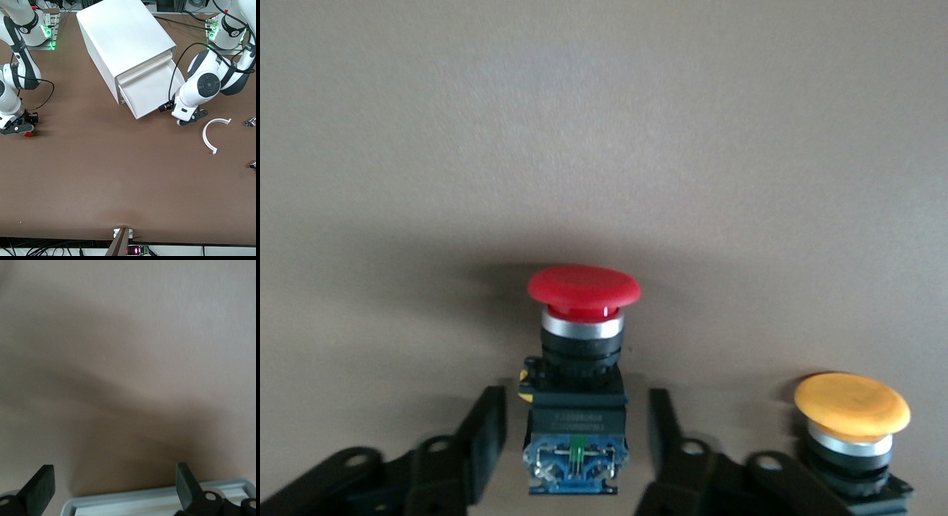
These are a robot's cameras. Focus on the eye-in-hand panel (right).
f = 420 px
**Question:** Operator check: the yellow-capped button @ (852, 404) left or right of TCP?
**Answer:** right

